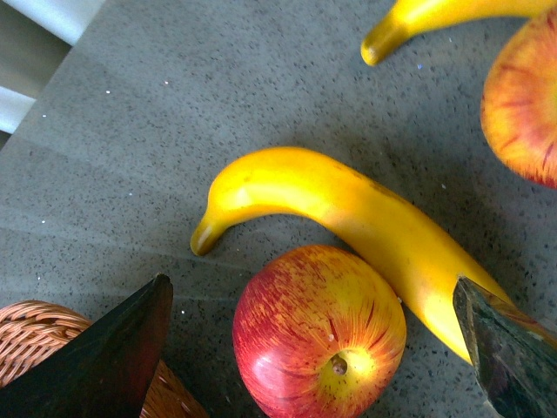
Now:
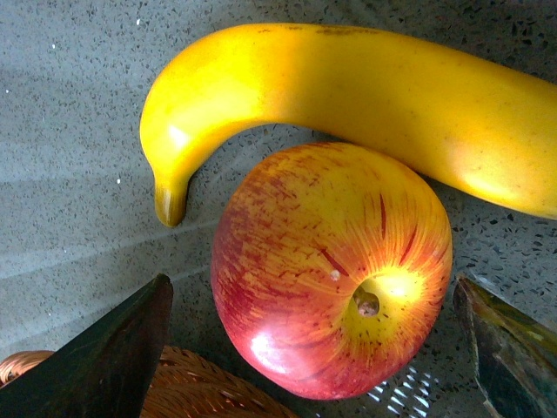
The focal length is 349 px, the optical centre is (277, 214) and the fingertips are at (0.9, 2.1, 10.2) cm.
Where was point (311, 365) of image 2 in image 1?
[291, 390]
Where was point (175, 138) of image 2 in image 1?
[240, 197]
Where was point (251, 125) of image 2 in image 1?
[295, 213]
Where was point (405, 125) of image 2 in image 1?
[400, 265]
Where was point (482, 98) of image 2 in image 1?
[451, 270]
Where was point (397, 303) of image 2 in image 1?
[355, 376]
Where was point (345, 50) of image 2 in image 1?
[383, 204]
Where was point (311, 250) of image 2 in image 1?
[323, 316]
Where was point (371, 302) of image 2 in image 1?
[343, 365]
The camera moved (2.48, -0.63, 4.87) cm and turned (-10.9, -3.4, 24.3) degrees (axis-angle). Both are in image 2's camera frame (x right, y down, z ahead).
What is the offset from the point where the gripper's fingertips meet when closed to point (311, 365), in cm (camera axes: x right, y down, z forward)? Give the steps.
In image 1: (291, 390)
Lens distortion: small
Corrected for the turn = (291, 390) rotated by (10.9, 3.4, -24.3) degrees = (363, 292)
Shift in y = 292 - 365 = -73 px
Pixels from centre = 292 - 214 = 78 px
Depth = (focal length × move down - pixels from centre × move ahead) / shift = (349 × (-0.63) - 78 × 4.87) / (-73) = (-219.87 - 379.86) / (-73) = -599.73 / (-73) = 8.2 cm
Right of the camera = (x - centre x) × depth / focal length = (311 - 277) × 8.2 / 349 = 0.8 cm
Down from the camera = (y - centre y) × depth / focal length = (365 - 214) × 8.2 / 349 = 3.5 cm
From the fingertips = (right, down, depth) - fingertips = (0.8, 3.5, 8.2) - (0.9, 2.1, 10.2) = (-0.1, 1.4, -2.0) cm
Between the fingers? yes
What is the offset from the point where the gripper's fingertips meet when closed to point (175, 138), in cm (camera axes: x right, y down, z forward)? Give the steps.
In image 1: (240, 197)
Lens distortion: small
Corrected for the turn = (240, 197) rotated by (10.9, 3.4, -24.3) degrees = (242, 144)
Shift in x = 242 - 175 = 67 px
Pixels from centre = 242 - 277 = -35 px
Depth = (focal length × move right - pixels from centre × move ahead) / shift = (349 × 2.48 - (-35) × 4.87) / 67 = (865.52 - (-170.45)) / 67 = 1035.97 / 67 = 15.5 cm
Right of the camera = (x - centre x) × depth / focal length = (175 - 277) × 15.5 / 349 = -4.5 cm
Down from the camera = (y - centre y) × depth / focal length = (138 - 214) × 15.5 / 349 = -3.4 cm
From the fingertips = (right, down, depth) - fingertips = (-4.5, -3.4, 15.5) - (0.9, 2.1, 10.2) = (-5.4, -5.5, 5.3) cm
Between the fingers? no
